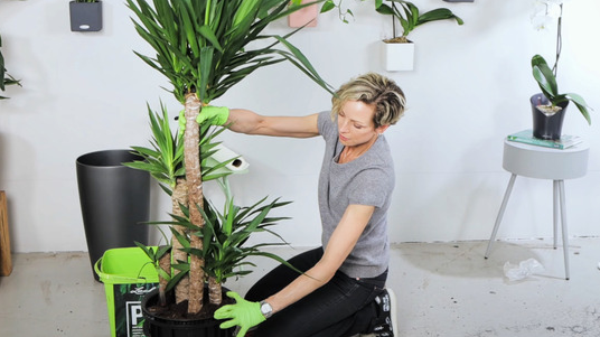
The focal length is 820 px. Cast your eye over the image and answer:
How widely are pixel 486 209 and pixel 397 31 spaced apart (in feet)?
3.19

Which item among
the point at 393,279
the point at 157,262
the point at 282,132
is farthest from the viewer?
the point at 393,279

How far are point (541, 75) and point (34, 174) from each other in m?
2.26

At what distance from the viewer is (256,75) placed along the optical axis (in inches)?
142

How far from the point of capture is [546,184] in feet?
13.1

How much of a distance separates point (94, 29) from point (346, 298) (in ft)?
5.18

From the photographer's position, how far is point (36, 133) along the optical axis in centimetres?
356

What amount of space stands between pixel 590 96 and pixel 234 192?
5.65ft

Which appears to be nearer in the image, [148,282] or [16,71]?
[148,282]

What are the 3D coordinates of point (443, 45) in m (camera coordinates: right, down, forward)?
(0.65, -0.56, 3.74)

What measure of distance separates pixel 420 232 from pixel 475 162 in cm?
42

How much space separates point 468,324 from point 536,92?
1293 mm

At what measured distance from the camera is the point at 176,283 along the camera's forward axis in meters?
2.46

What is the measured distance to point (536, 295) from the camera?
3.38 m

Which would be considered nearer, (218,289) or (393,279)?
(218,289)

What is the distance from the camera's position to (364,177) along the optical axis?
8.56 ft

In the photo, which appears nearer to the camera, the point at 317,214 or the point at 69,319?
the point at 69,319

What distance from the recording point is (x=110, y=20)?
348cm

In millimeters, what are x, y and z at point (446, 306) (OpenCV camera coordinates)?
(574, 542, 3258)

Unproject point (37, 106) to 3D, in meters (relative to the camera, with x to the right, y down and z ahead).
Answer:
(-1.15, -0.27, 3.53)

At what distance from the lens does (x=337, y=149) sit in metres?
2.78

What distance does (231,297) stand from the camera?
8.11ft

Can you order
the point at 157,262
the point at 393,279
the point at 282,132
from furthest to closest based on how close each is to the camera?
the point at 393,279
the point at 282,132
the point at 157,262
